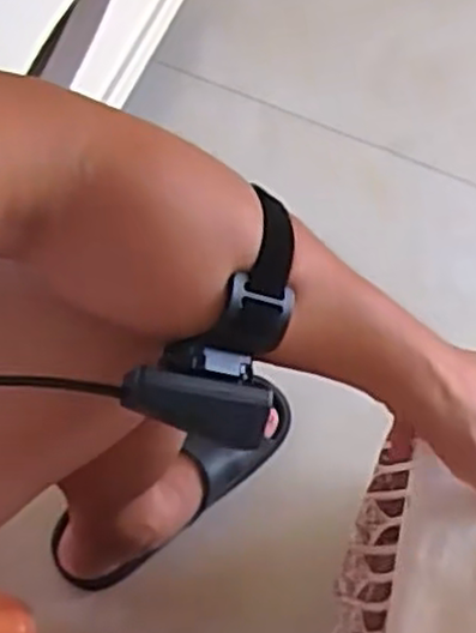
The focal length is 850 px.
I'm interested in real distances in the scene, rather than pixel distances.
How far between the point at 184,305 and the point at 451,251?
709 mm

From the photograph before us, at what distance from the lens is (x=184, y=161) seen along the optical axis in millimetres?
389

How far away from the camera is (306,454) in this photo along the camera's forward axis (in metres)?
0.942

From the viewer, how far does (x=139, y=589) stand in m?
0.897

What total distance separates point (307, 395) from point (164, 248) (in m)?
0.562

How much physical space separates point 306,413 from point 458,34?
1.782 ft

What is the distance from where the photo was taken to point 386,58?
1091 mm

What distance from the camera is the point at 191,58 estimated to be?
1053 millimetres

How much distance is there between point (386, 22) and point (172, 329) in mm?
812

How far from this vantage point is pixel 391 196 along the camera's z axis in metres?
1.057

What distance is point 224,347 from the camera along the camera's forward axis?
42.3cm

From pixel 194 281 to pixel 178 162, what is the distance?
0.055 m

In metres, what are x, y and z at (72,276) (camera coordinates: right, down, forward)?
(-0.076, -0.020, 0.398)

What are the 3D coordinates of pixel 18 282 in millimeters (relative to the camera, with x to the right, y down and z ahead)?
(-110, -19, 436)

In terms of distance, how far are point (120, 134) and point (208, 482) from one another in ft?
1.856

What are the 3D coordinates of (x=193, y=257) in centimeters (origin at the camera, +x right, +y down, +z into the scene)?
(-2.0, -2.8, 39.0)

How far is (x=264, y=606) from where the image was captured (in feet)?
2.777

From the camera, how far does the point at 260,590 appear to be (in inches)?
33.72
